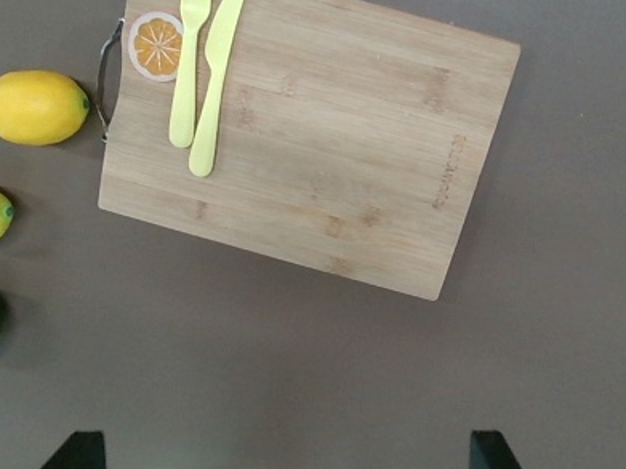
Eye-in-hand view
Prompt: what depth is point 553,248 at
Answer in centimetres. Format: JSON
Response: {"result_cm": 55.9}

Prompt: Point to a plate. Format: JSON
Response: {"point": null}

Prompt: What's the depth of point 575,300 in this frame? Answer in centimetres. Format: JSON
Response: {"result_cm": 57.2}

